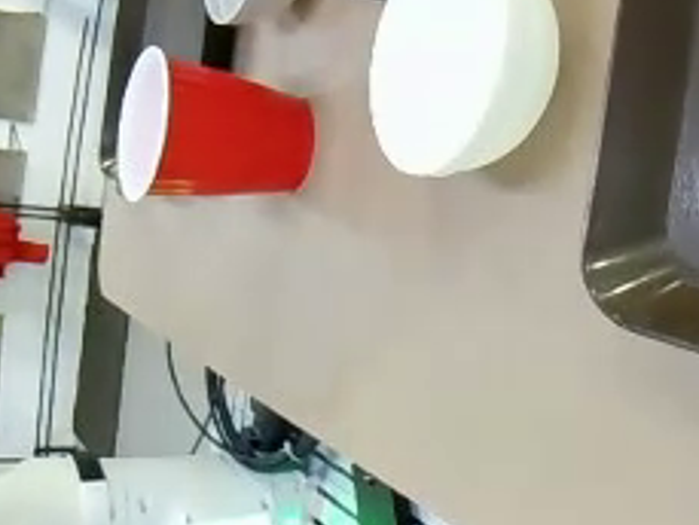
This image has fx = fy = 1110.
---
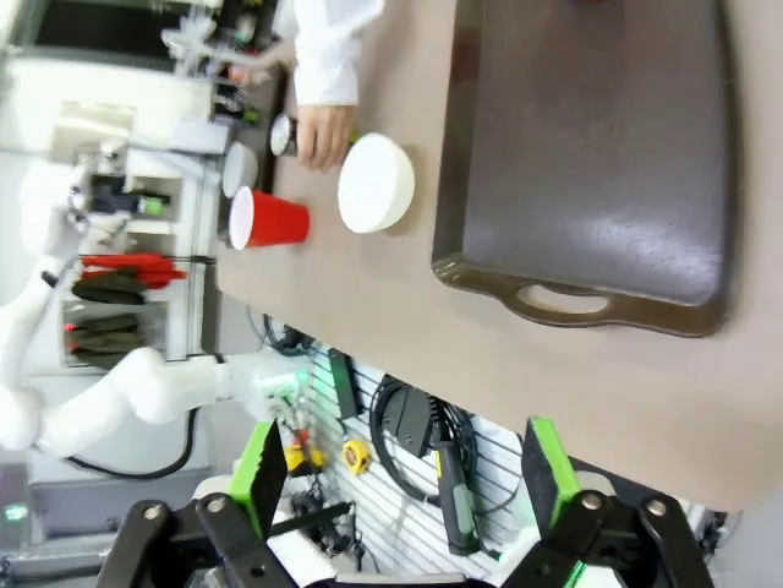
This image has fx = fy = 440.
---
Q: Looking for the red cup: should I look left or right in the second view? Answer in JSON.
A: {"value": "left"}
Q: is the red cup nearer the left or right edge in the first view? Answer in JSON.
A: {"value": "left"}
